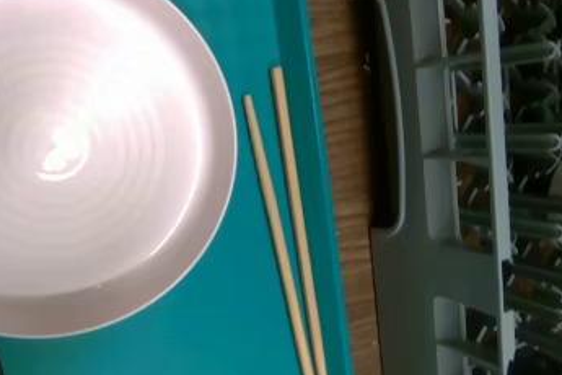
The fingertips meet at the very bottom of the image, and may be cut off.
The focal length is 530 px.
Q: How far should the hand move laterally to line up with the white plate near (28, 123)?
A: 111 mm to the left
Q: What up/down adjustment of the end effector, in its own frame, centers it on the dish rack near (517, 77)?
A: 29 mm down
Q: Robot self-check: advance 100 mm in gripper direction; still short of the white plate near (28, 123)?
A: yes
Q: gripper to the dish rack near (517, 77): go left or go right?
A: right
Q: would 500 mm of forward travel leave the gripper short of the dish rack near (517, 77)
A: no
